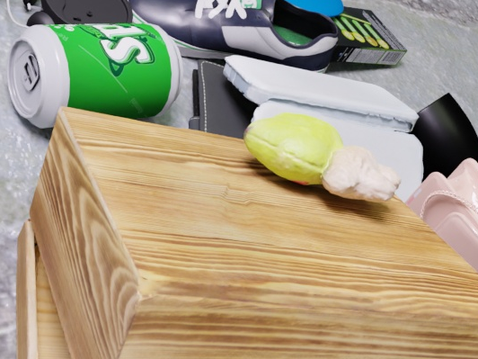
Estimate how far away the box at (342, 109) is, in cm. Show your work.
Edges: (225, 60), (424, 167)
Physical span ~ 22.5 cm
Apparent span = sqrt((424 - 225)**2 + (167 - 60)**2) = 226 px
Focal length ~ 820 px
Distance from the camera = focal length * physical span / apparent span = 820 * 22.5 / 226 = 81.6 cm
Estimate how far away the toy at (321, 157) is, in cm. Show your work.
Edges: (245, 130), (400, 182)
Physical span ~ 11.9 cm
Apparent span = sqrt((400 - 245)**2 + (182 - 130)**2) = 163 px
Distance from the camera = focal length * physical span / apparent span = 820 * 11.9 / 163 = 59.9 cm
